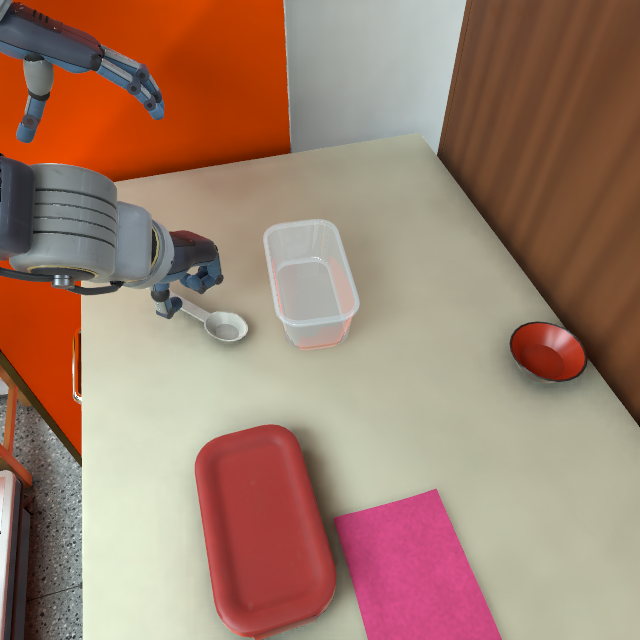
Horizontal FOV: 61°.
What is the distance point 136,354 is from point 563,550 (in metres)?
0.464

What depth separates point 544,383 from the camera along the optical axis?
0.574 meters

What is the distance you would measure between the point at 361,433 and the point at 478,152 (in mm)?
441

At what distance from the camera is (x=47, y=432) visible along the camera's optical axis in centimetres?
160.7

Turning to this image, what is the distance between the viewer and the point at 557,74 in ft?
1.845

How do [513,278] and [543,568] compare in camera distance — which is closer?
[543,568]

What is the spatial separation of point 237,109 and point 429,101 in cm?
39.9

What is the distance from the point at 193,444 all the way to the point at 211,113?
498 mm

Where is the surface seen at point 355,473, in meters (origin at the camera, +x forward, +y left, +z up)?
(0.509, -0.034, -0.145)

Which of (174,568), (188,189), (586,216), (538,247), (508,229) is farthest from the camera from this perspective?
(188,189)

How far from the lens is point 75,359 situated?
28.42 inches

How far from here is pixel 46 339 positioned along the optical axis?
1030mm

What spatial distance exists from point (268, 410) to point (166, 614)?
200 mm

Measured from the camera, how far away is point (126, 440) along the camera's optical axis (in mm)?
531

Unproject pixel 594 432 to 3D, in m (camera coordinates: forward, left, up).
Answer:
(0.537, -0.274, -0.112)

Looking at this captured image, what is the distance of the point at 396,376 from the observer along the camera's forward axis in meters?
0.580

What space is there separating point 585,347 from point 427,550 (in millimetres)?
307

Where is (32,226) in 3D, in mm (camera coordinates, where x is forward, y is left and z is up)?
(364, 194, 63)

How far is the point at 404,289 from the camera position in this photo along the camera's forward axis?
2.172ft

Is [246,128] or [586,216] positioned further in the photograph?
[246,128]

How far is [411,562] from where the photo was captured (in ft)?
1.498

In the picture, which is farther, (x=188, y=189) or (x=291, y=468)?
(x=188, y=189)

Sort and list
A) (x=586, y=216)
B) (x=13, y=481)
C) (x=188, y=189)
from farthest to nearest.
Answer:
(x=13, y=481) → (x=188, y=189) → (x=586, y=216)
